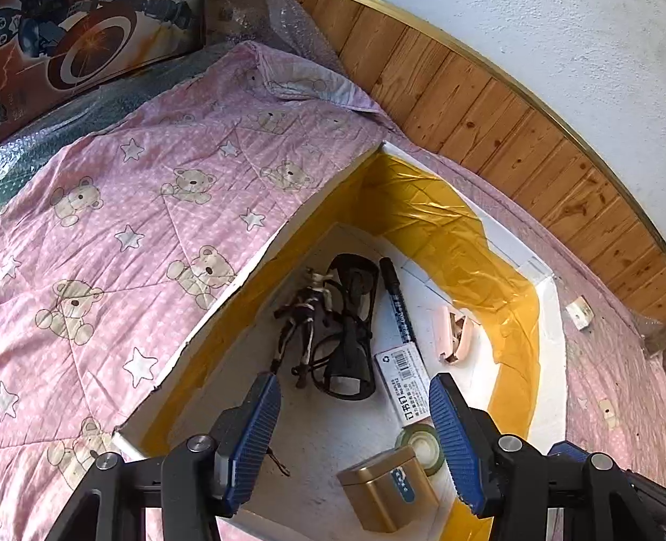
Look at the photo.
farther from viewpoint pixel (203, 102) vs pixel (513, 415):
pixel (203, 102)
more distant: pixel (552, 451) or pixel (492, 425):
pixel (552, 451)
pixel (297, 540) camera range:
9.4 cm
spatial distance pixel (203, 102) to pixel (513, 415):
55.7 cm
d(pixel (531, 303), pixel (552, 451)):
19.9 cm
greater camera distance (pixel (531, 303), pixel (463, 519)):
pixel (531, 303)
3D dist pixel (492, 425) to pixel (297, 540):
8.5 cm
